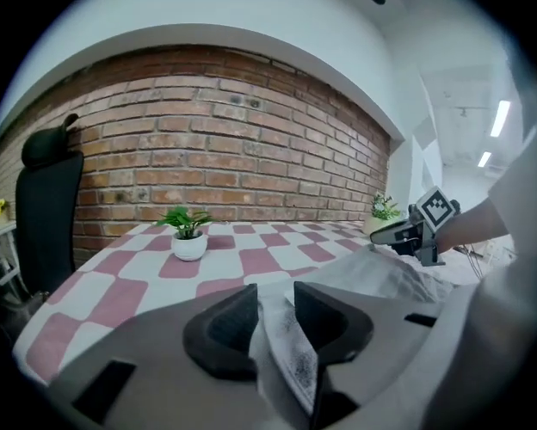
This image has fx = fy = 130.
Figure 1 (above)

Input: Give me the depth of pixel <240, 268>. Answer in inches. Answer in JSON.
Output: {"value_in": 8.2}
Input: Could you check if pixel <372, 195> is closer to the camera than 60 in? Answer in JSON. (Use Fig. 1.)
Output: {"value": true}
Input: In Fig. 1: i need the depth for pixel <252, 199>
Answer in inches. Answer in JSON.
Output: {"value_in": 18.8}
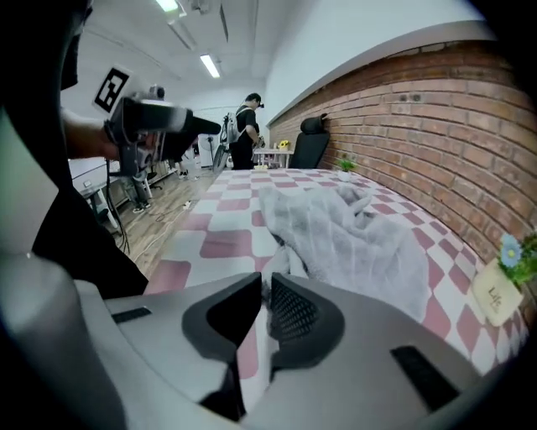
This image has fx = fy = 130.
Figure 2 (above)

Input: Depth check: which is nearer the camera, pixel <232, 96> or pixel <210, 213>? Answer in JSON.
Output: {"value": "pixel <210, 213>"}
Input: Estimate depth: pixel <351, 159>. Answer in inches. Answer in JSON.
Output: {"value_in": 29.0}
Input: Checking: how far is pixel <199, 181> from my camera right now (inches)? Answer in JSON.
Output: {"value_in": 117.2}
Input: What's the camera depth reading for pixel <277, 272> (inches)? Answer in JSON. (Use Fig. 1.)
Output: {"value_in": 8.0}
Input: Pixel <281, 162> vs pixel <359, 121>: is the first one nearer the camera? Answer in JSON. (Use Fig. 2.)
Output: {"value": false}
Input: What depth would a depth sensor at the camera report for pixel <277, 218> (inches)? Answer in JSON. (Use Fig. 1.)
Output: {"value_in": 20.9}
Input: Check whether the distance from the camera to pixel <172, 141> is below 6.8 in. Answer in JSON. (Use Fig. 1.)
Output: {"value": false}
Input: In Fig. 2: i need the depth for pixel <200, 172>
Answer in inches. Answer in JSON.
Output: {"value_in": 151.3}
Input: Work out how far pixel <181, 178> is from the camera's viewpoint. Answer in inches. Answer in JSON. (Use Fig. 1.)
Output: {"value_in": 14.9}
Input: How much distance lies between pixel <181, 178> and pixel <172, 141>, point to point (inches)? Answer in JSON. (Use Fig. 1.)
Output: {"value_in": 5.1}
